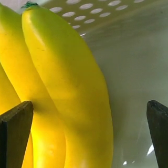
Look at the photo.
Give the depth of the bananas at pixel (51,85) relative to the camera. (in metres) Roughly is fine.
About 0.12 m
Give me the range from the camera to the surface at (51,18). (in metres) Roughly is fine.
About 0.11 m
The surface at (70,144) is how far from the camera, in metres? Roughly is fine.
About 0.14 m
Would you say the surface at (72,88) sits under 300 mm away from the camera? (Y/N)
Y
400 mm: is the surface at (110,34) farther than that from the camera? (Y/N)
N
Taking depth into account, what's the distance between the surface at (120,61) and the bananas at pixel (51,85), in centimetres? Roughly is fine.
About 9 cm
